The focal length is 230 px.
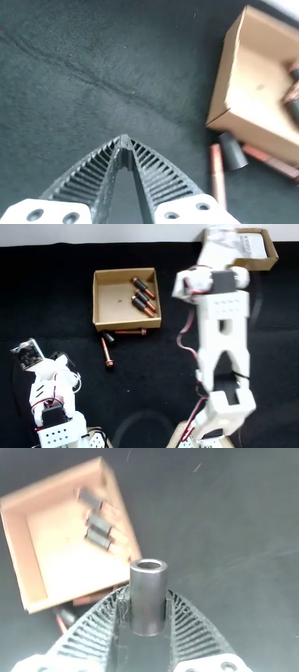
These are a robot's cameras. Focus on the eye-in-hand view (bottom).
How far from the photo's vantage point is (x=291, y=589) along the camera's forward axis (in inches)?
10.58

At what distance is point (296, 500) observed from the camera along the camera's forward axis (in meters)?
0.272

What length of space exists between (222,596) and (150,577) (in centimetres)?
20.1

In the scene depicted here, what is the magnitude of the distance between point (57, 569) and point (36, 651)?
12.7 cm

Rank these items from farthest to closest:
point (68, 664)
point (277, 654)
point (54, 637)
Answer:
1. point (54, 637)
2. point (277, 654)
3. point (68, 664)

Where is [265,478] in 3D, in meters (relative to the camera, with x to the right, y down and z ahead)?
(0.142, -0.101, 0.282)

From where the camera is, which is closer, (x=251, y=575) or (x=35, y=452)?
(x=251, y=575)

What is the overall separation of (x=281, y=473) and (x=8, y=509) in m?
0.357

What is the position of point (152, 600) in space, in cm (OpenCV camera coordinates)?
(0.2, 2.0, 11.6)

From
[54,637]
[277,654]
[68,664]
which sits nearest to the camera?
[68,664]

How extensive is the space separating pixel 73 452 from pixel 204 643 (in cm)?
35.3

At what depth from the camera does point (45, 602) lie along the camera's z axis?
296 millimetres

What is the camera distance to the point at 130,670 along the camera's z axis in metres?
0.313

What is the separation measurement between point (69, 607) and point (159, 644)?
134mm

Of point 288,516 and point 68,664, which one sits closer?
point 68,664

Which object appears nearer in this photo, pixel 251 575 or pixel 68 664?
pixel 68 664

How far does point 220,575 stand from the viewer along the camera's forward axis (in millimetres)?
290

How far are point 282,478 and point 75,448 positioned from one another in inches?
11.38

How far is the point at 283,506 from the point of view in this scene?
0.276 meters

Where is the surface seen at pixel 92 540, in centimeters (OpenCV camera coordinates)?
(-8.0, -2.7, 32.4)

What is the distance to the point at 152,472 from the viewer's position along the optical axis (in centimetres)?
31.7

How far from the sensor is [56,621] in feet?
1.101

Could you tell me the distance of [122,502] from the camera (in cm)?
32.5
